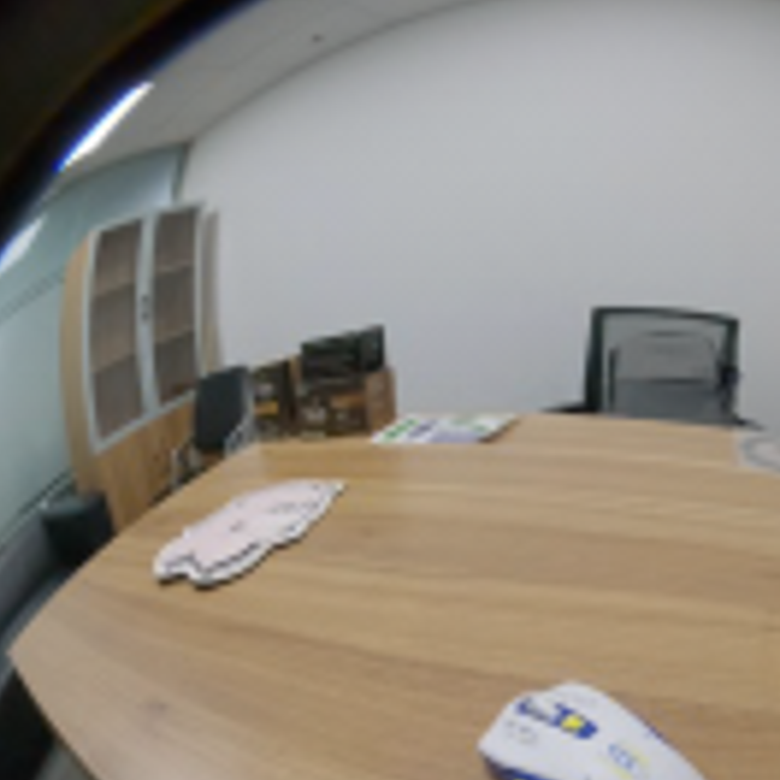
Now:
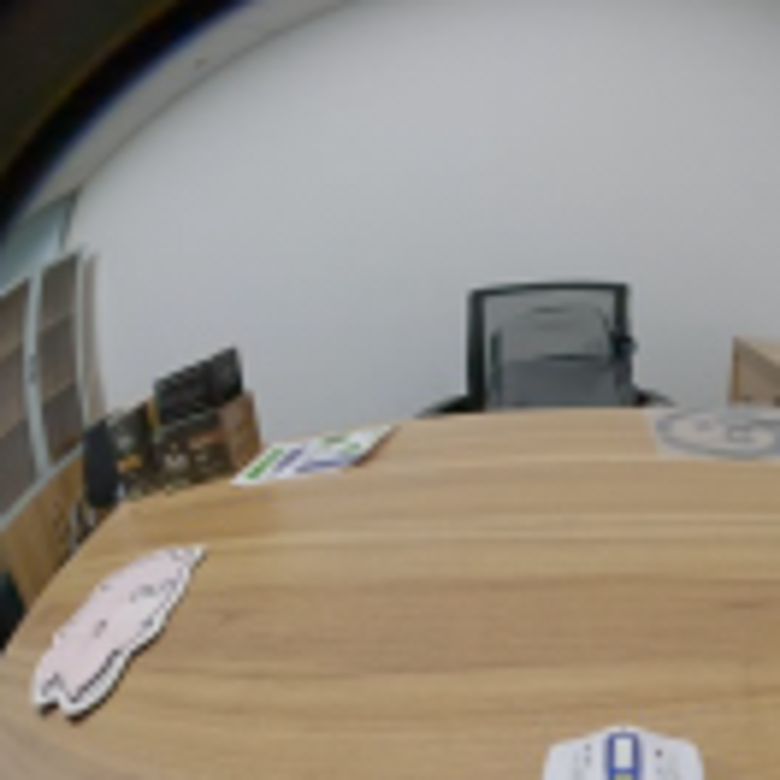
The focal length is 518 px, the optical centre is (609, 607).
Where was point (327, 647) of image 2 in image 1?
[453, 558]
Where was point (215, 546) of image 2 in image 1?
[355, 484]
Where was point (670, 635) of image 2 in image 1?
[716, 584]
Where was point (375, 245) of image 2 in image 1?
[506, 251]
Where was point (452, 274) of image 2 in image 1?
[577, 289]
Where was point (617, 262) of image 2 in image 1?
[732, 297]
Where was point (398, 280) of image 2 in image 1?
[527, 288]
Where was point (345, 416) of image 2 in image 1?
[473, 401]
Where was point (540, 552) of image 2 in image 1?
[628, 520]
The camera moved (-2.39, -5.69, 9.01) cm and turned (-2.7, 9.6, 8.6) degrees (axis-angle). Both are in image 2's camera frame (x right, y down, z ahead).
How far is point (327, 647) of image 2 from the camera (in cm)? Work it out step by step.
Same point in image 1: (453, 558)
Lens distortion: too large to triangulate
Depth by eye ≈ 27.8 cm
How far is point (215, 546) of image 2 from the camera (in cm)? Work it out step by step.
Same point in image 1: (355, 484)
Lens distortion: too large to triangulate
Depth by eye ≈ 38.4 cm
